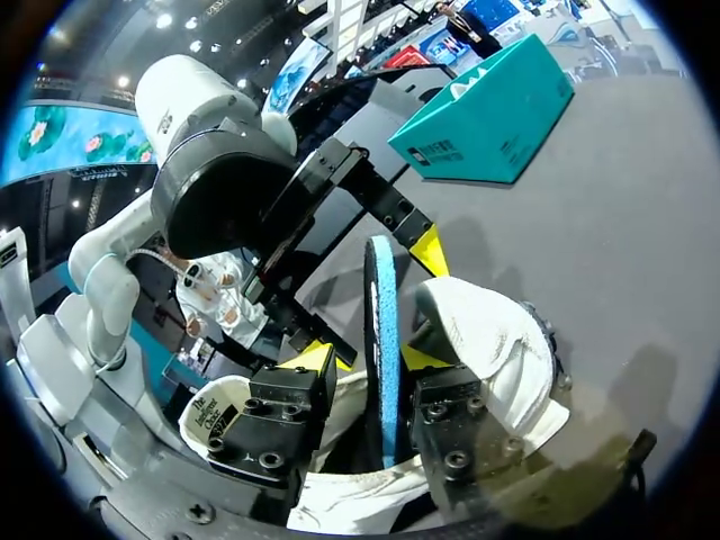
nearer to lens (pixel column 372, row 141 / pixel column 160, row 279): Pixel column 372, row 141
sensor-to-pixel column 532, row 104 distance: 0.24 meters
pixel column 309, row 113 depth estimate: 2.25 meters
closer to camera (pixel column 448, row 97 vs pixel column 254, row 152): Pixel column 254, row 152
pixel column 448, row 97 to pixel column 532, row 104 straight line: 0.37 meters
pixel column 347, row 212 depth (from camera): 2.59 meters
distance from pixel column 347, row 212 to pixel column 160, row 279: 3.72 meters
